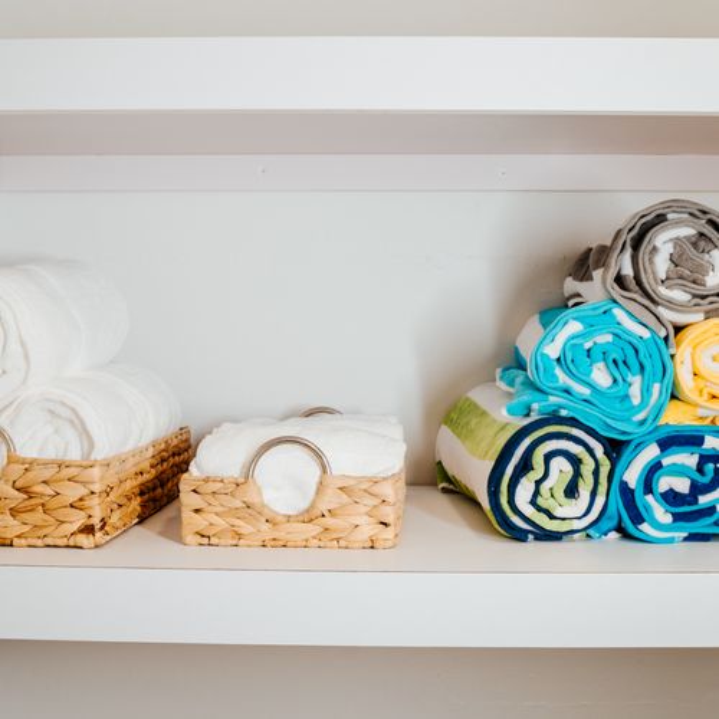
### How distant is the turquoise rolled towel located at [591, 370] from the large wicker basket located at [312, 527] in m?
About 0.40 m.

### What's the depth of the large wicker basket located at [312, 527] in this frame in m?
Close to 1.78 m.

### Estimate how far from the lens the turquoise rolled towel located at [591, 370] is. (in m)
It's about 1.81 m away.

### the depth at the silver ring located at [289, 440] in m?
I'd estimate 1.77 m.

